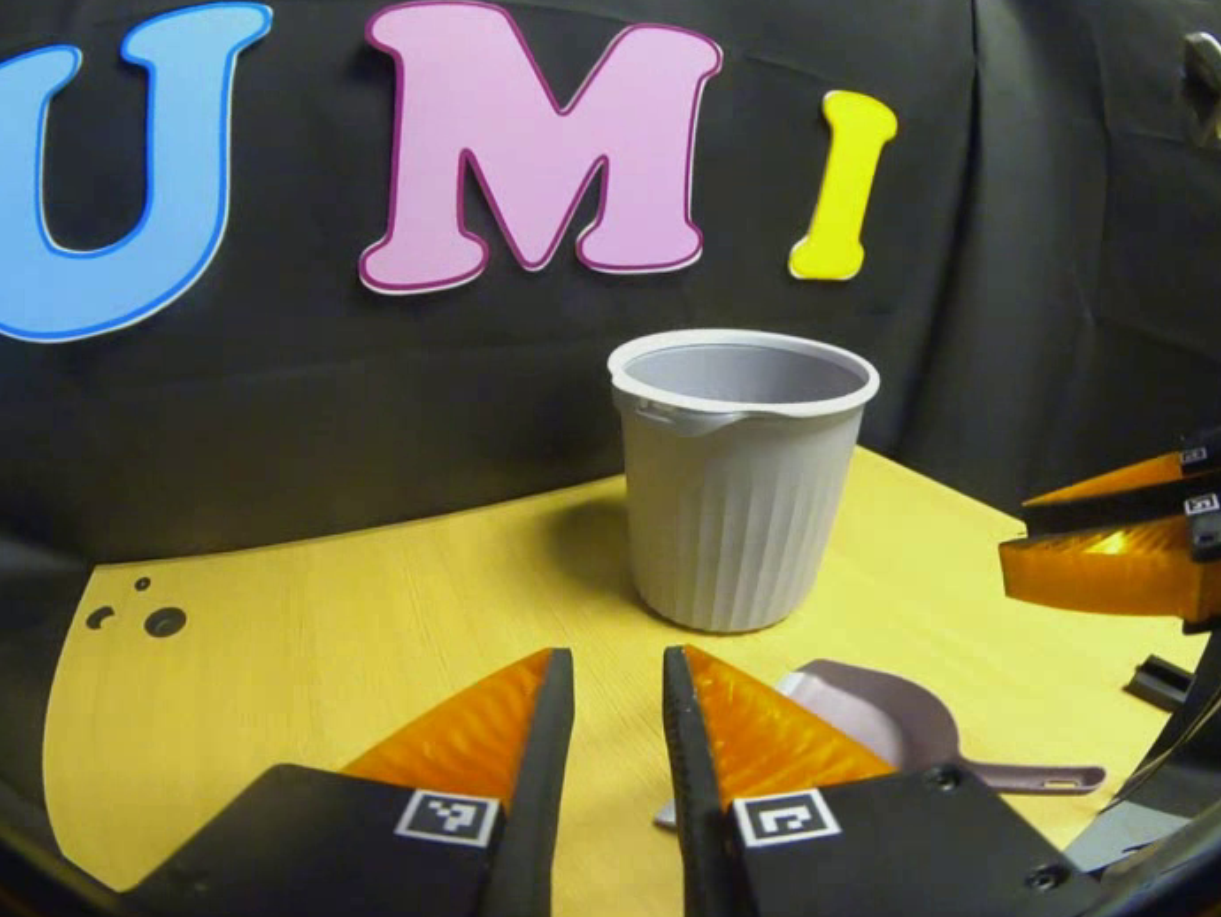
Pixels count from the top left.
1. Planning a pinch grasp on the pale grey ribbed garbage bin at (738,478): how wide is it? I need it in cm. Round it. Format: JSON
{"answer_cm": 18}
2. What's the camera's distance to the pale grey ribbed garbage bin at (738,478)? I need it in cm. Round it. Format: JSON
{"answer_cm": 41}
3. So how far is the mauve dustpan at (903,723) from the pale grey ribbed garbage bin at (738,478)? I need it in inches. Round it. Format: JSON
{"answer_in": 11}
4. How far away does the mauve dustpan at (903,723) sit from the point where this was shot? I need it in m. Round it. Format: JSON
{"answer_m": 0.33}
